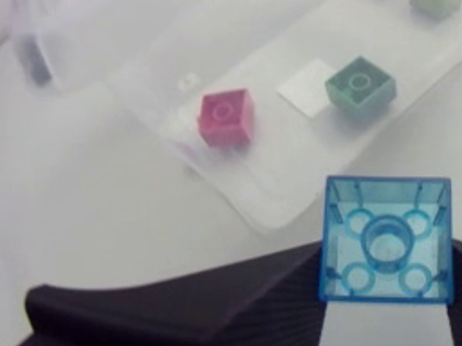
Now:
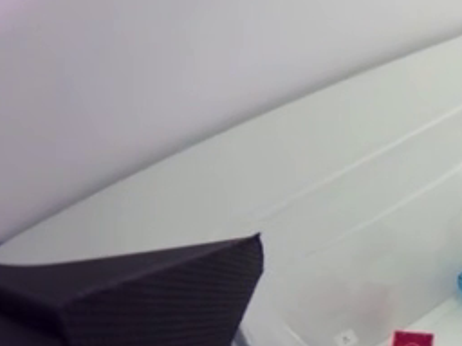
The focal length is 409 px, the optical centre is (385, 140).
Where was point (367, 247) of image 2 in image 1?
out of view
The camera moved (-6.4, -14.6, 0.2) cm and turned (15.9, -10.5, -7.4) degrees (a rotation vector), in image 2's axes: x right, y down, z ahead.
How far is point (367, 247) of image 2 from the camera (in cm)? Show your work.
Match in image 1: out of view, so can't triangulate
Depth ≈ 25.0 cm
